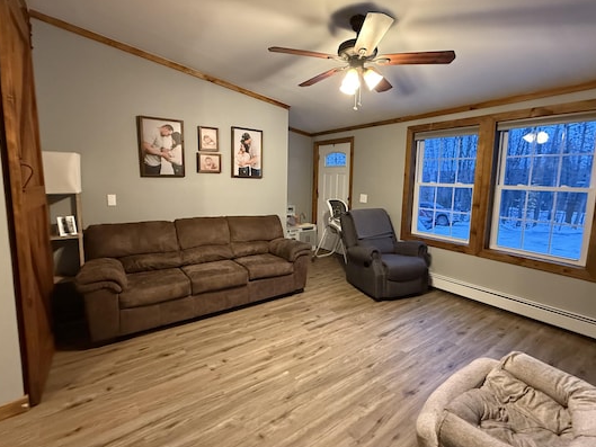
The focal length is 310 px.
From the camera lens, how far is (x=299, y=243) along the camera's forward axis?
368cm

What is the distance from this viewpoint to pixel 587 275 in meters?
2.73

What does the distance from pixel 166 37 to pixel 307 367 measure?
3140 millimetres

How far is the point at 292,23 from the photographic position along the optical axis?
231 cm

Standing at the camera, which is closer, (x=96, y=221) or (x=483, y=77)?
(x=483, y=77)

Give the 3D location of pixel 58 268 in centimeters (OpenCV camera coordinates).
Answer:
(-234, 43, 313)

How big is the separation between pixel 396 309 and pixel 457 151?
2.11 m

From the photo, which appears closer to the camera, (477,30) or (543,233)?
(477,30)

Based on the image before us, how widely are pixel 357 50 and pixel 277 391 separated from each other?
2.38 m

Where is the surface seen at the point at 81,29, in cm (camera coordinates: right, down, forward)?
(-205, -185, 294)

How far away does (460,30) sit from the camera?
2108 millimetres

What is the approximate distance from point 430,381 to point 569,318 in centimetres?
176

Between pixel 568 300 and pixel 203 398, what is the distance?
331 centimetres

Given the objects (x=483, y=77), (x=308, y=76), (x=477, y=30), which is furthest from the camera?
(x=308, y=76)

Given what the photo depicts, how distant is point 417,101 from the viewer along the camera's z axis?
3556 millimetres

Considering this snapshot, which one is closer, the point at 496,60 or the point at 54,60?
the point at 496,60

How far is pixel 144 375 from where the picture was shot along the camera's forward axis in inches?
88.5

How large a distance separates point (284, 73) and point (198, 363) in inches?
114

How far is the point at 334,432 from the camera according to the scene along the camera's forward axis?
5.78 ft

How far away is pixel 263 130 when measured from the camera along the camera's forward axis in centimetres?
423

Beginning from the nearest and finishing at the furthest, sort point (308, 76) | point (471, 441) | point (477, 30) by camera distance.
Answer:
point (471, 441), point (477, 30), point (308, 76)

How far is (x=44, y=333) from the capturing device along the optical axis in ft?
7.54

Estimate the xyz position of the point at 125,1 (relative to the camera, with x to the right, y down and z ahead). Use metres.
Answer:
(-1.32, -1.71, 2.36)
